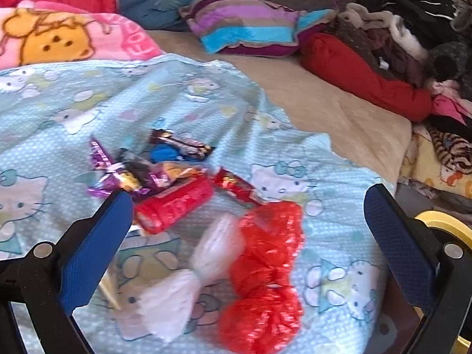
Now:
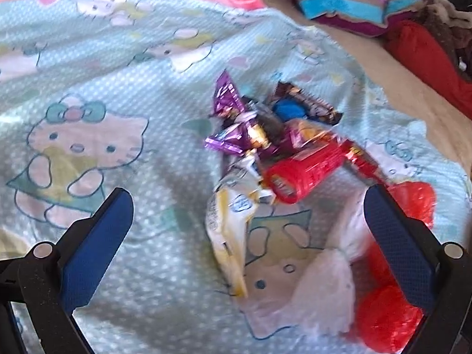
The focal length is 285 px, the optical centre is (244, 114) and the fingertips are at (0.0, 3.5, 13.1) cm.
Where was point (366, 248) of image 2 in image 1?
[227, 266]
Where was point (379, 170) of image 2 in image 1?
[253, 193]
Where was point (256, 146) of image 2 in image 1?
[127, 190]
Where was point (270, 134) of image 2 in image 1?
[143, 177]
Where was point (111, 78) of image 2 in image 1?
[19, 148]
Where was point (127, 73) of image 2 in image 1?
[30, 142]
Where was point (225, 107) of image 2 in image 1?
[99, 162]
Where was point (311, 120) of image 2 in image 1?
[180, 160]
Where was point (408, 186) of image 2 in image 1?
[270, 207]
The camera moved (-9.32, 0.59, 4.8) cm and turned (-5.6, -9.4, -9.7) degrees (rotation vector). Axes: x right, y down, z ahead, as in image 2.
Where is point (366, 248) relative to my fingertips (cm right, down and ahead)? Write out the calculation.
In image 1: (227, 266)
Lens distortion: too large to triangulate
Depth by eye ≈ 18.7 cm
Right of the camera ≈ 9.4 cm
Down from the camera ≈ 10.3 cm
Offset = (right, down, depth) − fingertips = (9.4, 10.3, 18.7) − (0.0, 3.5, 13.1) = (9.4, 6.8, 5.6) cm
Between the fingers? no
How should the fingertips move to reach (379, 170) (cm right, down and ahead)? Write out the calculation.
In image 1: (253, 193)
Lens distortion: too large to triangulate
Depth by eye ≈ 27.6 cm
Right of the camera ≈ 14.4 cm
Down from the camera ≈ 5.9 cm
Offset = (right, down, depth) − fingertips = (14.4, 5.9, 27.6) − (0.0, 3.5, 13.1) = (14.4, 2.4, 14.5) cm
Between the fingers? no
